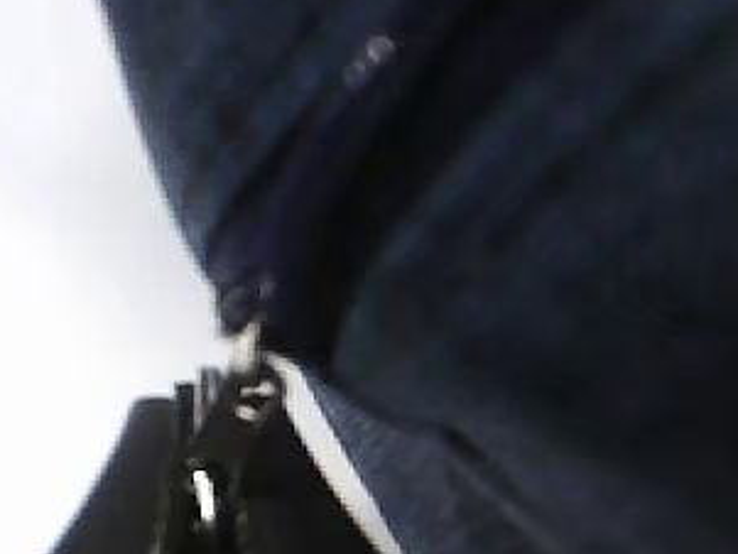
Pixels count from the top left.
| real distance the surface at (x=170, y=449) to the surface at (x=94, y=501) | 10 millimeters |
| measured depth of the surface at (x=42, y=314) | 191 millimeters |
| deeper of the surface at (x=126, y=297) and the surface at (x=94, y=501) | the surface at (x=126, y=297) |
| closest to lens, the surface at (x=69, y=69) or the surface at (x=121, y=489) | the surface at (x=121, y=489) |
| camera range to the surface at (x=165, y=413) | 108 millimeters |
